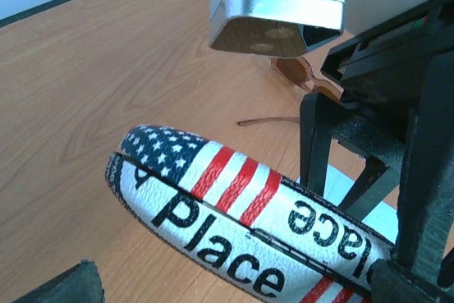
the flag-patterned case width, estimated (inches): 1.3
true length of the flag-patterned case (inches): 3.2
